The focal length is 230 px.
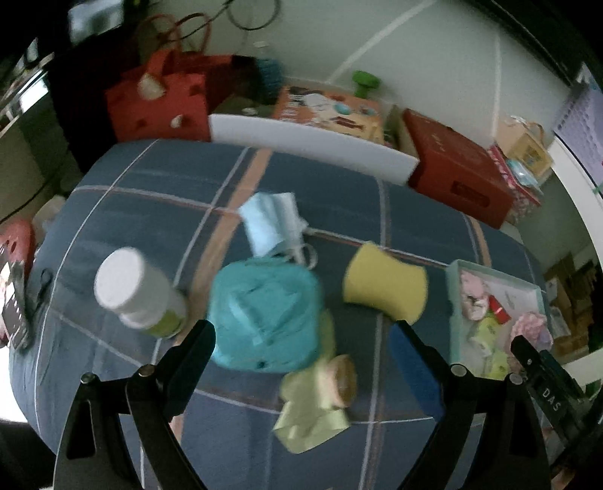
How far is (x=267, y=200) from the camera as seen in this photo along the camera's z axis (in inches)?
10.33

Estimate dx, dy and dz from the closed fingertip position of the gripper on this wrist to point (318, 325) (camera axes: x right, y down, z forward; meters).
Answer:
(0.013, 0.011, 0.023)

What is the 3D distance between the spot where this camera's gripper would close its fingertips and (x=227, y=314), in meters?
0.051

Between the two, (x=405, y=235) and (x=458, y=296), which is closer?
(x=458, y=296)

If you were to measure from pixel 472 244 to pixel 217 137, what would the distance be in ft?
1.694

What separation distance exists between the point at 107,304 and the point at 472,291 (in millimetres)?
387

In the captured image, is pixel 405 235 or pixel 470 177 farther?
pixel 470 177

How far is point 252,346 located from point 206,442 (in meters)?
0.134

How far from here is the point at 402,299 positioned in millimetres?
226

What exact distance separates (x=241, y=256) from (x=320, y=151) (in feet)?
0.811

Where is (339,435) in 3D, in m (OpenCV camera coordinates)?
(0.039, 0.173, 0.178)

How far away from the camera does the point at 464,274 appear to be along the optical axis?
26.5 centimetres

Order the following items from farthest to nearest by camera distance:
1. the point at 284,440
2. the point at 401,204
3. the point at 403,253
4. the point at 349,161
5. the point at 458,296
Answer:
the point at 349,161 > the point at 401,204 > the point at 403,253 > the point at 458,296 > the point at 284,440

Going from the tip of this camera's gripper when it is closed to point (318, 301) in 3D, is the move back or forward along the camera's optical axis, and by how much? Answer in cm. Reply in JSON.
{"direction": "forward", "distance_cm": 3.1}

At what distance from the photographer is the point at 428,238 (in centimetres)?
31.8

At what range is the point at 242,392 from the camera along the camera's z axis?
0.620 feet

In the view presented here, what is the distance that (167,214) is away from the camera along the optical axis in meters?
0.265

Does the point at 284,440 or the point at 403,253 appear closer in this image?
the point at 284,440

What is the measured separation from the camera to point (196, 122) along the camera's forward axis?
359mm

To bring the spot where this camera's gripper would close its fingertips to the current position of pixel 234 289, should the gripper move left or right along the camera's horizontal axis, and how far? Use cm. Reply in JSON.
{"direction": "left", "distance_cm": 4.5}

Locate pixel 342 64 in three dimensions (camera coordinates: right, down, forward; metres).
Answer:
(0.112, -0.518, 0.445)

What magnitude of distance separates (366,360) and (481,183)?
0.498 meters

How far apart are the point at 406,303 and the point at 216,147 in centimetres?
37.1

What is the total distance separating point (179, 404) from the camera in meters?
0.065

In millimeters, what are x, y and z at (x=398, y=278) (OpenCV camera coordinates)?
(108, 21, 238)

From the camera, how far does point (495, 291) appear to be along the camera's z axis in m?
0.286

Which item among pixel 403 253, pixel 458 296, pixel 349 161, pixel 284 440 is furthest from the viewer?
pixel 349 161
